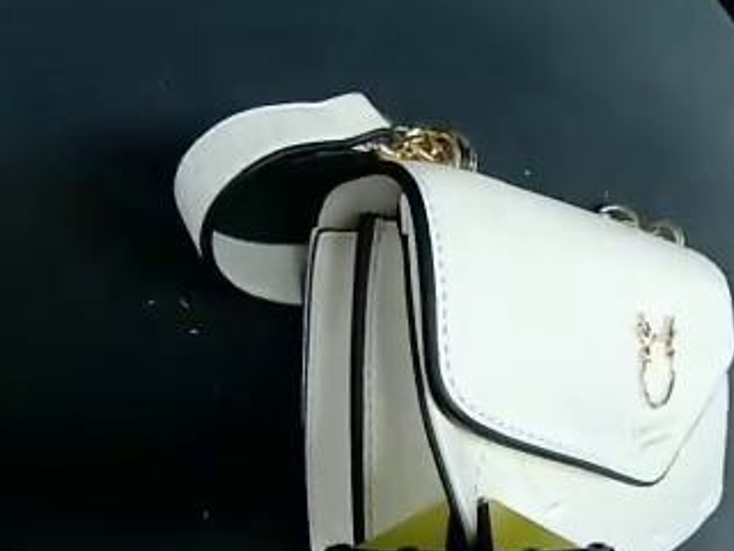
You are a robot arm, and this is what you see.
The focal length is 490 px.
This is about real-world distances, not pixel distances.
Can you measure the point at (x=496, y=274) to the point at (x=574, y=97)? Answer: 15.7 centimetres.
The point at (x=684, y=402) is how far from the point at (x=76, y=203)? Answer: 21.5 centimetres.
the depth at the point at (x=723, y=219)? Answer: 30.3 centimetres.
If you measured straight from the point at (x=326, y=432) to the point at (x=521, y=88) with a ruler, what would you get? Answer: 16.5 centimetres.
Need the closer of the point at (x=521, y=88) and the point at (x=684, y=402) to the camera. Answer: The point at (x=684, y=402).
Can you tell if the point at (x=76, y=203) is more than 24 centimetres away from the camera? Return a boolean. Answer: False
What distance separates the point at (x=496, y=274) from the camera? Answer: 11.1 centimetres.
